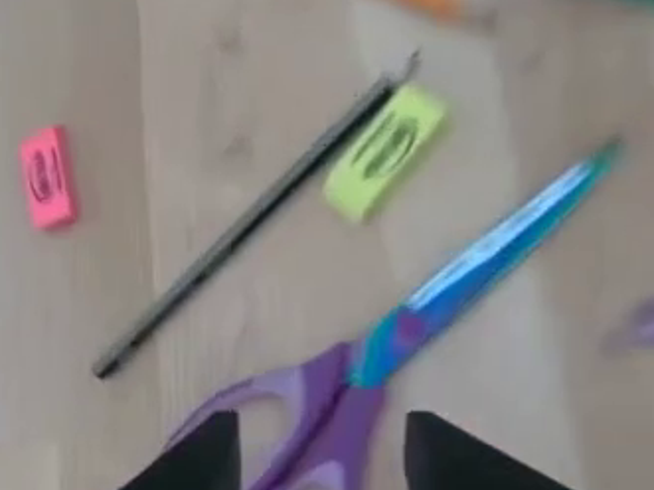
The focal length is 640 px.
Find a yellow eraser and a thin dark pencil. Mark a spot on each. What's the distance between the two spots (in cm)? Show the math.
Yellow eraser: at (384, 153), depth ≈ 22.7 cm
Thin dark pencil: at (245, 228), depth ≈ 24.3 cm
Offset in the image plane ≈ 5.5 cm
Depth offset = 24.3 - 22.7 = 1.6 cm
Distance = √(offset in the image plane² + depth offset²) = √(5.5² + 1.6²) = 5.7 cm
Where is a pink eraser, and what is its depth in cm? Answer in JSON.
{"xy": [44, 178], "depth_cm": 27.5}
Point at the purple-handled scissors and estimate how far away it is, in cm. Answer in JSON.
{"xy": [372, 398], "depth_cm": 21.3}
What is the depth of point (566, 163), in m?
0.21
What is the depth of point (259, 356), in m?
0.23
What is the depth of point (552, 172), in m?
0.21
